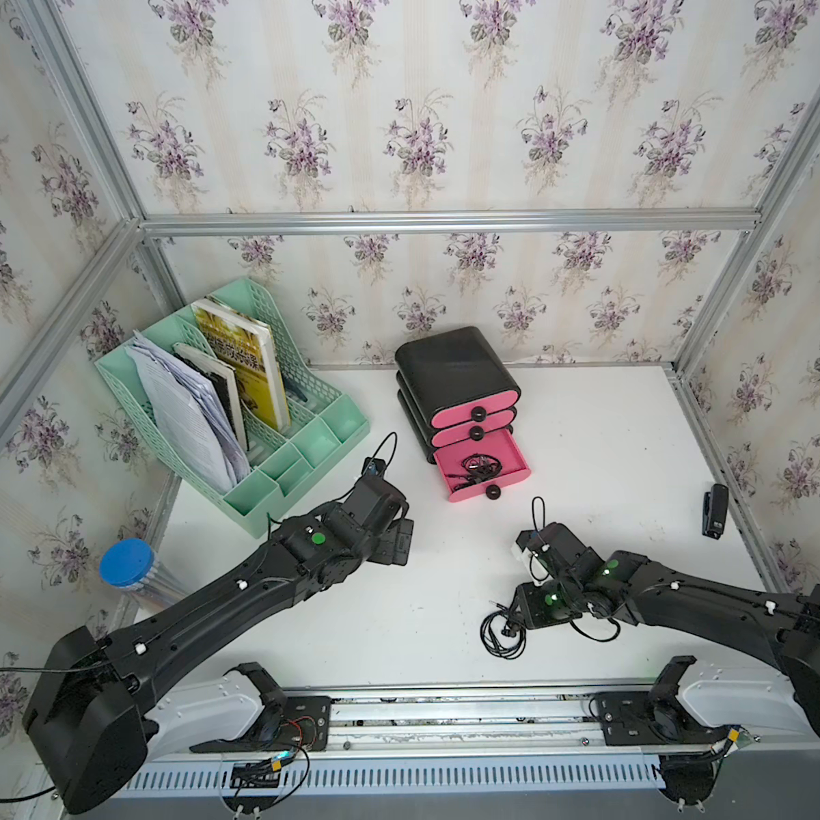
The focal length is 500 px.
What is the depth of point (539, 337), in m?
1.22
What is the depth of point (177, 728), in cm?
50.0
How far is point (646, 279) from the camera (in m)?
1.10
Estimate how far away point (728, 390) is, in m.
1.10
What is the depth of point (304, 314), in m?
1.16
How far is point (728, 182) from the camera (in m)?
0.93
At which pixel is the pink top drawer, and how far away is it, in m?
(450, 417), 0.929 m
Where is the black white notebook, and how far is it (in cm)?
(223, 377), 91.8 cm
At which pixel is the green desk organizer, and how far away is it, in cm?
(231, 397), 95.2 cm
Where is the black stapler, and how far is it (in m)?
(715, 500), 0.956 m
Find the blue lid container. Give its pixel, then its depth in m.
(138, 571), 0.703 m
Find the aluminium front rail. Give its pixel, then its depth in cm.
(515, 751), 73.2 cm
